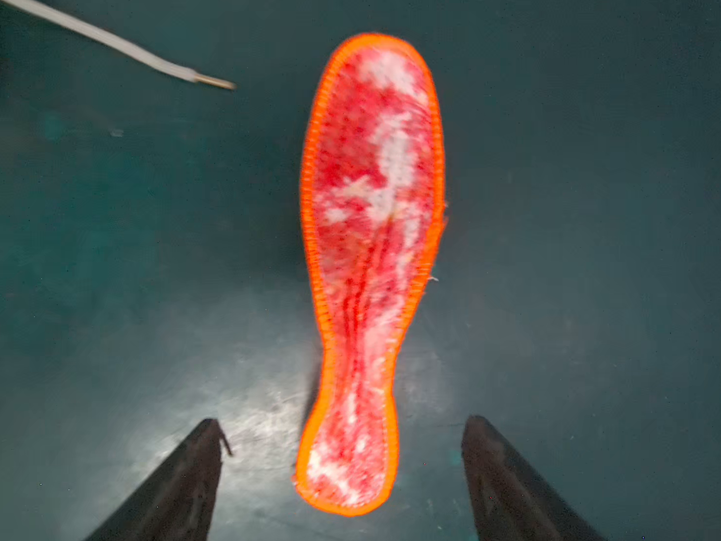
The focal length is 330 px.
Measured along the approach axis, the fingertips are short of the red orange-edged insole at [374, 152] by 4.5 inches.
In the photo, the red orange-edged insole is found to the right of the gripper.
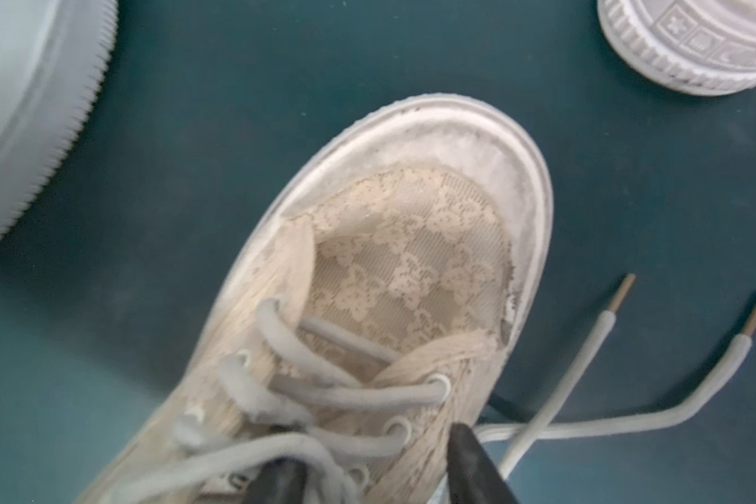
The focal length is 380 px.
Measured along the approach axis, the fingertips are short of the beige shoe at [392, 257] by 2.3 inches.
In the photo, the beige shoe at [392, 257] is found to the right of the gripper.
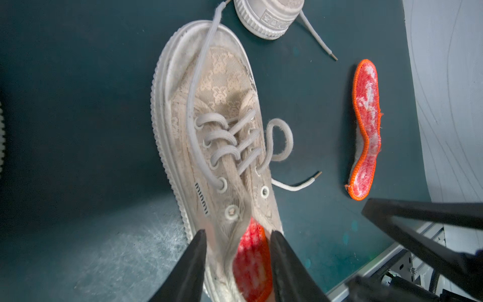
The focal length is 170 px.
Measured along the approach axis, the fingertips are short of the shoe at [215, 155] by 1.2 inches.
In the photo, the shoe at [215, 155] is found to the left of the gripper.
